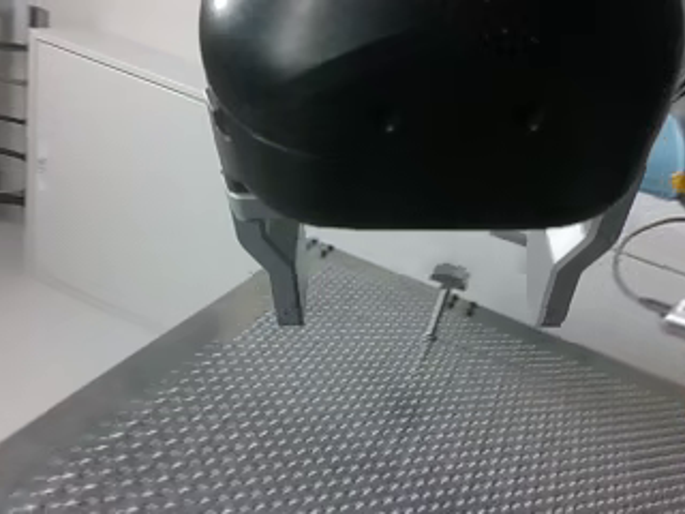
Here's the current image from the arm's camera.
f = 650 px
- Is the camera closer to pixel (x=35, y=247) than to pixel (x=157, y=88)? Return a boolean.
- false
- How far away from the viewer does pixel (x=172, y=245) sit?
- approximately 1.80 metres
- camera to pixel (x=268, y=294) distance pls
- approximately 0.85 metres
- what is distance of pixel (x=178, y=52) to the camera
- approximately 1.90 metres
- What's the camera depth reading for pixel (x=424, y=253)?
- approximately 1.48 metres
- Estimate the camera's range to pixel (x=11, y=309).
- approximately 1.91 metres
